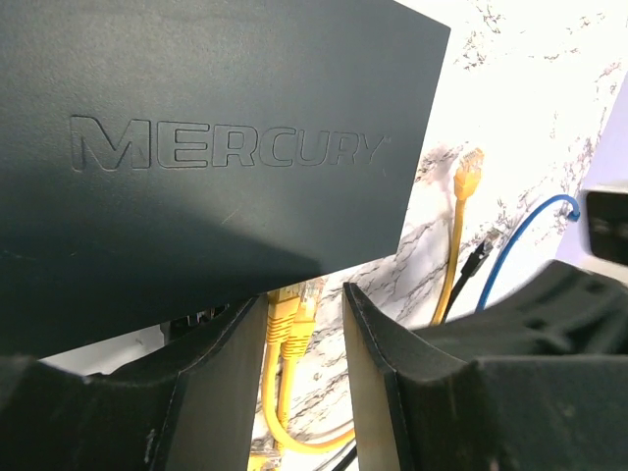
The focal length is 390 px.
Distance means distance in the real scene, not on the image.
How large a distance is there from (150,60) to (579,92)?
42.1 centimetres

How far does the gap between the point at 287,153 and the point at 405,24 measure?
2.51 inches

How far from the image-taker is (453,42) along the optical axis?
0.652 feet

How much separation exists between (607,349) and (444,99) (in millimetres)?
145

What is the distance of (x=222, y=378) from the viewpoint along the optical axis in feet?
0.28

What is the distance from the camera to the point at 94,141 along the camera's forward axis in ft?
0.26

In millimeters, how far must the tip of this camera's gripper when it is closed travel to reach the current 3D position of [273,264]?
23

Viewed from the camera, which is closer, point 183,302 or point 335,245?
point 183,302

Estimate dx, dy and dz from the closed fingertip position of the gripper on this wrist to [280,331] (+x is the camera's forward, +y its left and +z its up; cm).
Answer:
(1.0, 0.9, -1.9)

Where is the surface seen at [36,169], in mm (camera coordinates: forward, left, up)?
(75, 55, 14)

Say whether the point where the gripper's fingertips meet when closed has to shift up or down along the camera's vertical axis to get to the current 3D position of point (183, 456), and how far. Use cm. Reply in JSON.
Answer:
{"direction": "down", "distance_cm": 1.9}

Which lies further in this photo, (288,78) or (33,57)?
(288,78)

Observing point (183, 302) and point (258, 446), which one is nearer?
point (183, 302)

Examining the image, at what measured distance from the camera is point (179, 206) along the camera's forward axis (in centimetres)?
9.9

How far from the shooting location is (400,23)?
13.0 centimetres

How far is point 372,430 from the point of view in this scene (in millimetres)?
68

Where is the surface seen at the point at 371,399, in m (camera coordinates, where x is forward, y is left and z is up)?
(0.066, -0.009, -0.027)

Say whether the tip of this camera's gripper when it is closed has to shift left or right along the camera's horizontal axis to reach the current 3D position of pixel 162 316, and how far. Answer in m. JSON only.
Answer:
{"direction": "left", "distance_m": 0.037}

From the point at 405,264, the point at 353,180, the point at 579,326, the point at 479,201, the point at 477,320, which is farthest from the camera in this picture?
the point at 479,201

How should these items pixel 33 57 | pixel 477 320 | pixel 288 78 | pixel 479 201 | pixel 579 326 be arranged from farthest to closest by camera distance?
pixel 479 201, pixel 477 320, pixel 579 326, pixel 288 78, pixel 33 57

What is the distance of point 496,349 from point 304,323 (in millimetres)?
86

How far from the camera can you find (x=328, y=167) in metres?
0.13

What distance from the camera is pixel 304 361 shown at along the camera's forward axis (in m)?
0.21

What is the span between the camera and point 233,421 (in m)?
0.10

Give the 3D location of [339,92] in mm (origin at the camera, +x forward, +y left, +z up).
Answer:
(122, -7, 47)

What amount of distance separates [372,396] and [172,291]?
6.6 cm

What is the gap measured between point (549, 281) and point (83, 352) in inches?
8.34
